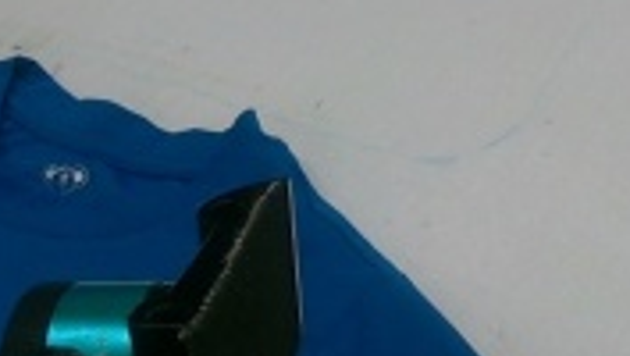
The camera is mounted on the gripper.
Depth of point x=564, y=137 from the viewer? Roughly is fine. 10 inches
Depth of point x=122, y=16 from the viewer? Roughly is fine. 15 inches
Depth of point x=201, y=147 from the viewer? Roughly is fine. 11 inches
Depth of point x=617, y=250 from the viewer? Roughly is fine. 9 inches
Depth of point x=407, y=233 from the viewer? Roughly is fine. 10 inches
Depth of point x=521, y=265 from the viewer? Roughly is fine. 9 inches
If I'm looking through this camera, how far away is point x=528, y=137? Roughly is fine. 10 inches
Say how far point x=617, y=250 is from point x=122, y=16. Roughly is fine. 10 inches
